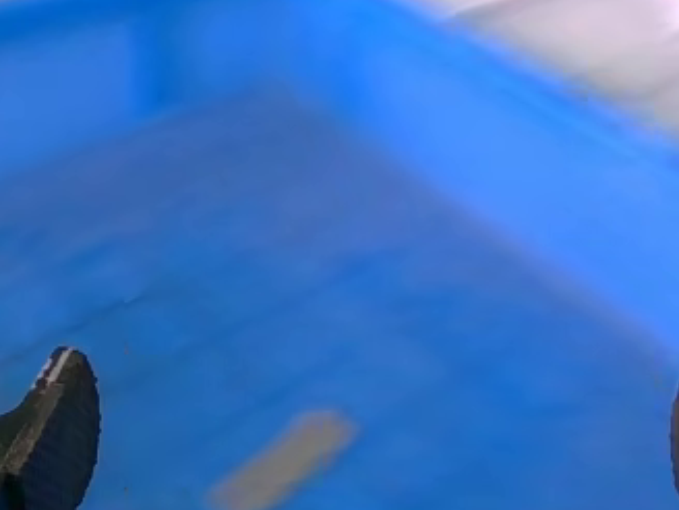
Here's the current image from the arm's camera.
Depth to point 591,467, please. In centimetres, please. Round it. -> 28 centimetres.
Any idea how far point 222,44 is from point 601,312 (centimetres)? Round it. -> 22 centimetres.
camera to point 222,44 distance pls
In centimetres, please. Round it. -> 43 centimetres.
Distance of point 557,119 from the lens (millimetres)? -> 339 millimetres.
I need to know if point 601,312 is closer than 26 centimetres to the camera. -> No.
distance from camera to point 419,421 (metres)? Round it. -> 0.29 metres.
